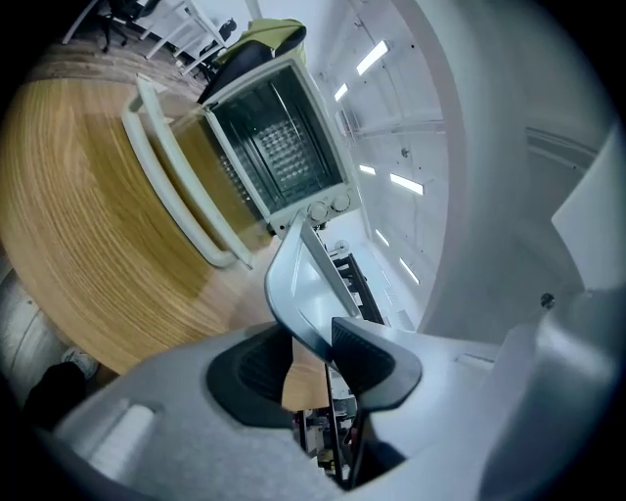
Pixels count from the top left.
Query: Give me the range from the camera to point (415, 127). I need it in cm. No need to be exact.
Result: 225 cm.
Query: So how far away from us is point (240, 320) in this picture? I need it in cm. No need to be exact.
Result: 20 cm.
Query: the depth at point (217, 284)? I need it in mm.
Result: 189 mm.
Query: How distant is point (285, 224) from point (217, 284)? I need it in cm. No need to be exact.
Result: 26 cm.
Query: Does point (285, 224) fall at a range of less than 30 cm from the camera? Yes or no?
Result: No.
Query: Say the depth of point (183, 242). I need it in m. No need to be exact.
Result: 0.16 m.
